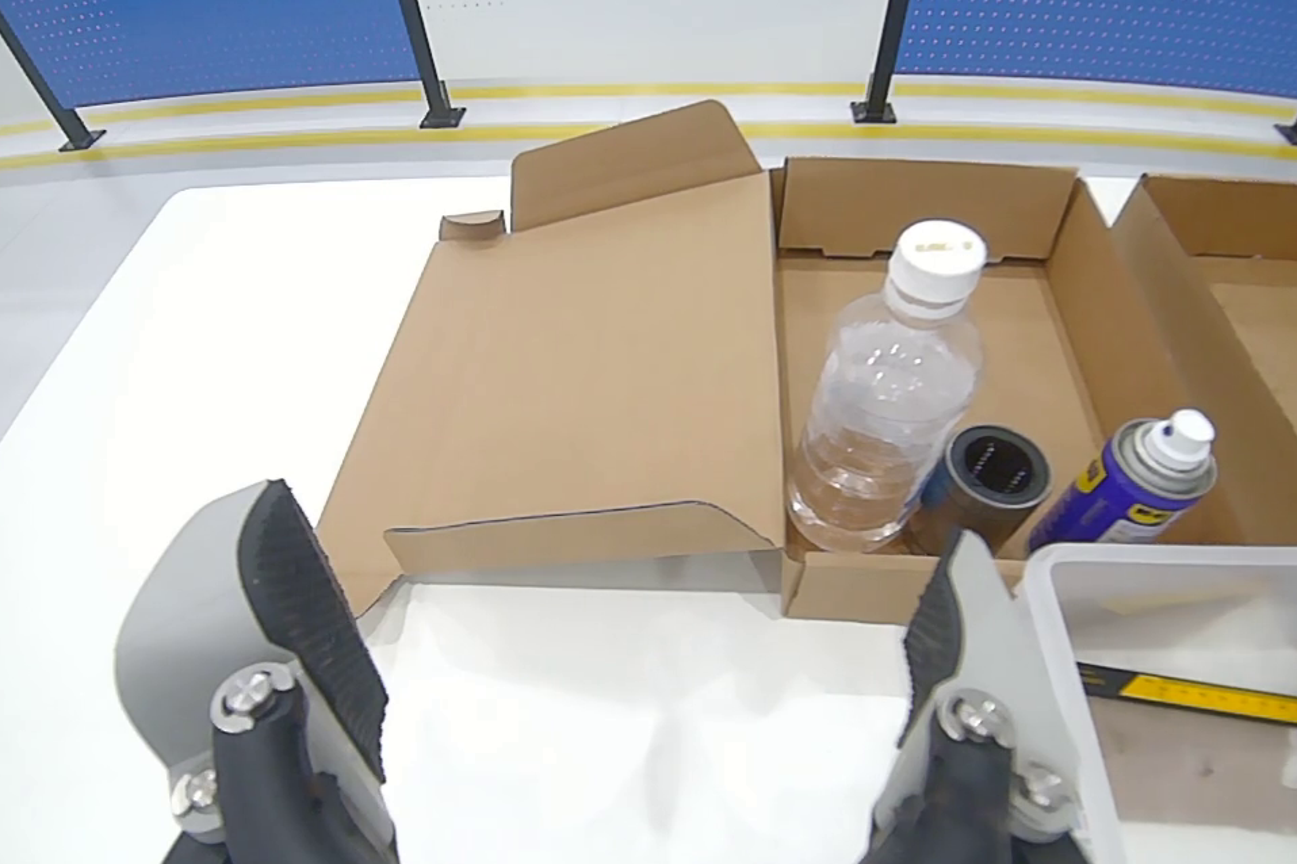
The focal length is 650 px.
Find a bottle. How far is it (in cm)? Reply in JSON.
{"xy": [899, 382], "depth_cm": 25.8}
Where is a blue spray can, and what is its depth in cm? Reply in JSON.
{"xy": [1152, 471], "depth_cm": 27.2}
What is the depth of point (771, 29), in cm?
196.5
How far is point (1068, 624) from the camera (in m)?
0.312
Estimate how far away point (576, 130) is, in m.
2.123
